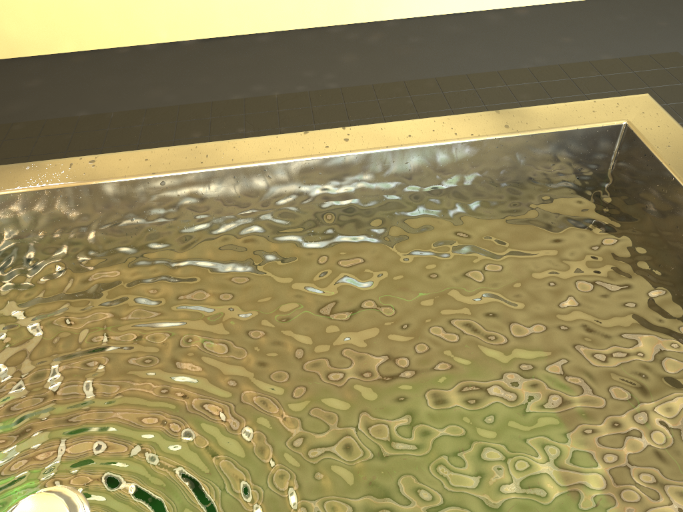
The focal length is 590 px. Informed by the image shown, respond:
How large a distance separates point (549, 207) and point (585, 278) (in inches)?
7.9

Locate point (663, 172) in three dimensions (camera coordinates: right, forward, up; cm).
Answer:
(58, 107, 14)

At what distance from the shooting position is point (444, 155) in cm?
117

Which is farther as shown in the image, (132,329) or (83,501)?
(132,329)

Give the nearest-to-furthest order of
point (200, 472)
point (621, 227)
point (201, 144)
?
point (200, 472) → point (621, 227) → point (201, 144)

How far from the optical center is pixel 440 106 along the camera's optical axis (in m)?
2.69

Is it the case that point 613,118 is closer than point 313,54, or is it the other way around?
point 613,118

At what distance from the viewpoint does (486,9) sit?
345 centimetres

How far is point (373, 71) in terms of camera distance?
2.97 m

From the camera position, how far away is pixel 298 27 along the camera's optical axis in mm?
3381

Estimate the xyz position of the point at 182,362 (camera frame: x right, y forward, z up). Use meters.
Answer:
(-0.25, 0.94, -0.18)

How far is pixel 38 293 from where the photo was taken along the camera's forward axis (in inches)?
42.0

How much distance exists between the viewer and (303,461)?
0.81m

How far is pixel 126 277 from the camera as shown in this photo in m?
1.08

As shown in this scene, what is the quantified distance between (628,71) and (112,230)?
2604 mm

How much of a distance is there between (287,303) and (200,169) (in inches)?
12.5

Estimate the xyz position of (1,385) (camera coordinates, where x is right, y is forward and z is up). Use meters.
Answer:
(-0.53, 0.92, -0.22)

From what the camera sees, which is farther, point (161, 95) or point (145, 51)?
point (145, 51)

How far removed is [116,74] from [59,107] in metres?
0.37

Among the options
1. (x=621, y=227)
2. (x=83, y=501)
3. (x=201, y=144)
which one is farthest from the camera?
(x=201, y=144)

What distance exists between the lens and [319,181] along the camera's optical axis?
1173 millimetres

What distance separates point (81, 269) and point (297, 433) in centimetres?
55

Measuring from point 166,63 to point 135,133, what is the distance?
0.68 metres
